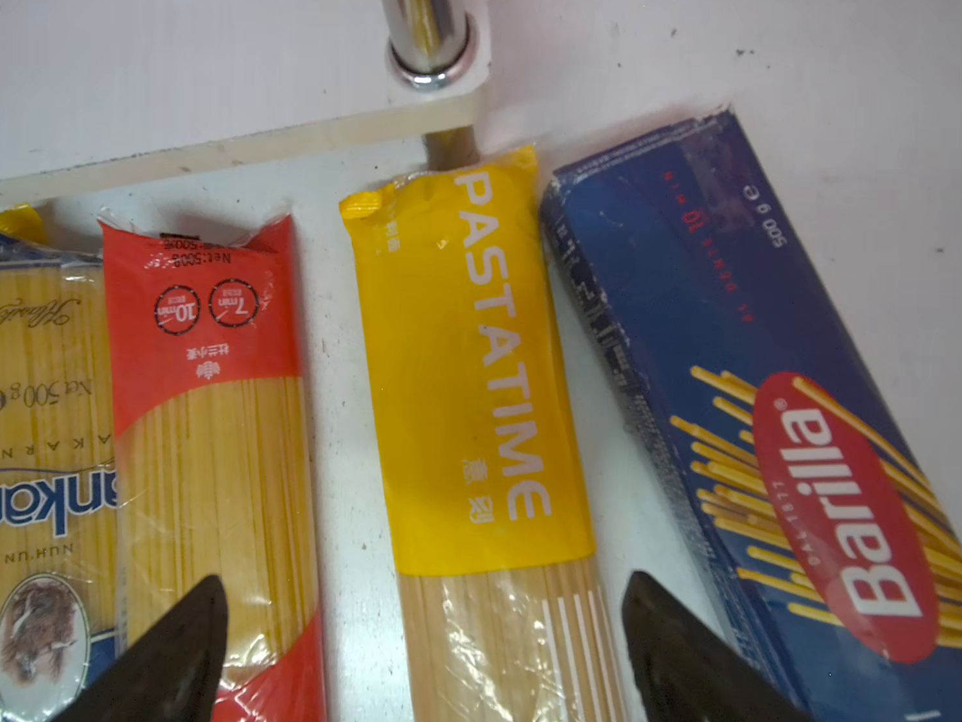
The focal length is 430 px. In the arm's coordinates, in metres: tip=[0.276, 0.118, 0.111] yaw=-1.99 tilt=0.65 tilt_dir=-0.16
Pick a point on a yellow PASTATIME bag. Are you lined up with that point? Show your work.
Yellow PASTATIME bag: at (483, 478)
Where the gripper would land if lowered vertically: (450, 520)
Offset right in the picture ≈ 0.013 m
Offset up in the picture ≈ 0.016 m
Picture right, in the arm's axes = (cos(yaw), sin(yaw)) = (cos(-1.99), sin(-1.99)) = (-0.407, -0.913)
Picture up, in the arm's axes = (-sin(yaw), cos(yaw)) = (0.913, -0.407)
Move = offset right · picture right + offset up · picture up = 0.013 · (-0.407, -0.913) + 0.016 · (0.913, -0.407) = (0.009, -0.018) m
Goal = tip + move = (0.276, 0.118) + (0.009, -0.018) = (0.285, 0.100) m
Length of the move = √(0.009² + (-0.018)²) = 0.02012 m
Lined up (within 0.02 m)? 0.02012 ≥ 0.02, so no
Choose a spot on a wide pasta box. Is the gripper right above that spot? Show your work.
Wide pasta box: at (845, 583)
Where the gripper would land if lowered vertically: (450, 520)
Offset right in the picture ≈ 0.121 m
Offset up in the picture ≈ -0.009 m
Picture right, in the arm's axes = (cos(yaw), sin(yaw)) = (cos(-1.99), sin(-1.99)) = (-0.407, -0.913)
Picture up, in the arm's axes = (-sin(yaw), cos(yaw)) = (0.913, -0.407)
Move = offset right · picture right + offset up · picture up = 0.121 · (-0.407, -0.913) + (-0.009) · (0.913, -0.407) = (-0.057, -0.107) m
Goal = tip + move = (0.276, 0.118) + (-0.057, -0.107) = (0.219, 0.011) m
Length of the move = √((-0.057)² + (-0.107)²) = 0.121 m
Lined up (within 0.02 m)? 0.121 ≥ 0.02, so no
